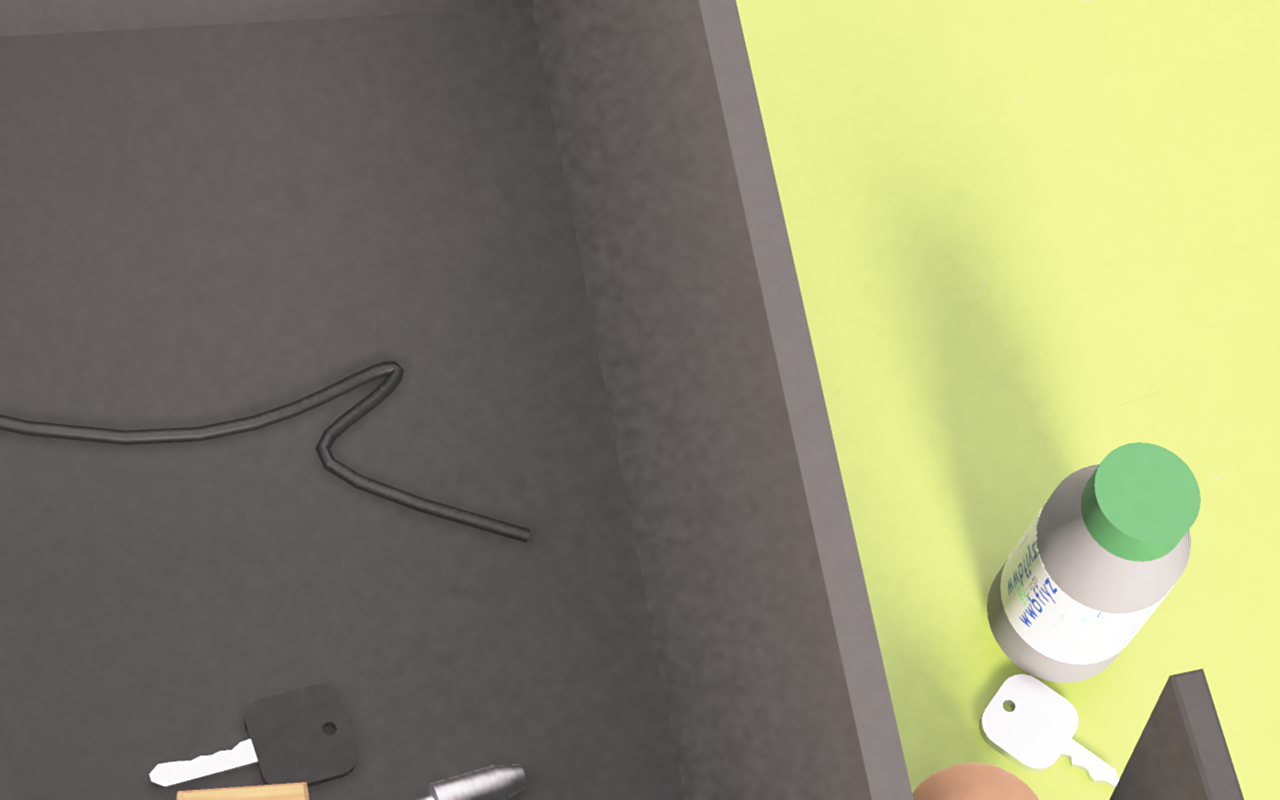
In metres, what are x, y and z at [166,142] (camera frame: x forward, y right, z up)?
(1.038, -0.141, 0.076)

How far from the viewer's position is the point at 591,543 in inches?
39.59

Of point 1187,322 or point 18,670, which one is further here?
point 1187,322

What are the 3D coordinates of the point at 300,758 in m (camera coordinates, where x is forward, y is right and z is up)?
(0.957, -0.093, -0.098)

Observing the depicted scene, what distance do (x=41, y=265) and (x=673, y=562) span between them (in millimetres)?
206

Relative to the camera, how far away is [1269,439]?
3.496 feet

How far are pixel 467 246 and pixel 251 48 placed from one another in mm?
91

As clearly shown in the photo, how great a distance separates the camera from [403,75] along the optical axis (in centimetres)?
106.4

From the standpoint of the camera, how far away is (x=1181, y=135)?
1110 mm

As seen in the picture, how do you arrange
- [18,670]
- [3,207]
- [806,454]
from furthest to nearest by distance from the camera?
[3,207] → [18,670] → [806,454]

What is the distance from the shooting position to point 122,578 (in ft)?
3.197

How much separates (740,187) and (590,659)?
0.178m

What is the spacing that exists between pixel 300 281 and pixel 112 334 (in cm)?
5.8

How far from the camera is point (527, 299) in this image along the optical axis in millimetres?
1037

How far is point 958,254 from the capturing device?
1.075 meters

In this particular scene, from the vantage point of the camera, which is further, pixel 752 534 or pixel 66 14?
pixel 66 14

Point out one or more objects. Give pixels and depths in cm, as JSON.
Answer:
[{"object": "key", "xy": [280, 743], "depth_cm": 95.8}]

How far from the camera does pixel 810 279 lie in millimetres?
1061
